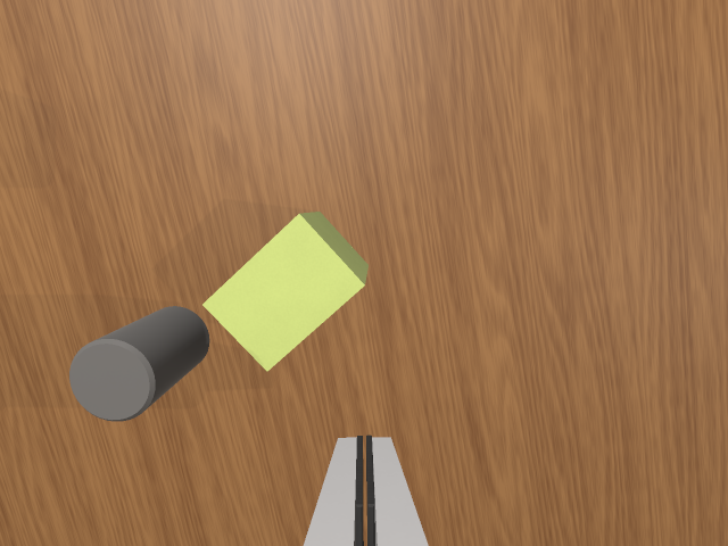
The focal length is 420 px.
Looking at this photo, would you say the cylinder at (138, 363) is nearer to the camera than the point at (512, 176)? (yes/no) Yes
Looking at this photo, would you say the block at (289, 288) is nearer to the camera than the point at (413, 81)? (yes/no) Yes
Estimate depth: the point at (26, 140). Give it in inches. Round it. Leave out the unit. 7
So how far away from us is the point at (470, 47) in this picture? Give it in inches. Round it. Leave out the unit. 7
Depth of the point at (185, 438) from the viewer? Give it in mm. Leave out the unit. 208
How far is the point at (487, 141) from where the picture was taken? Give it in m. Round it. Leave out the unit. 0.18
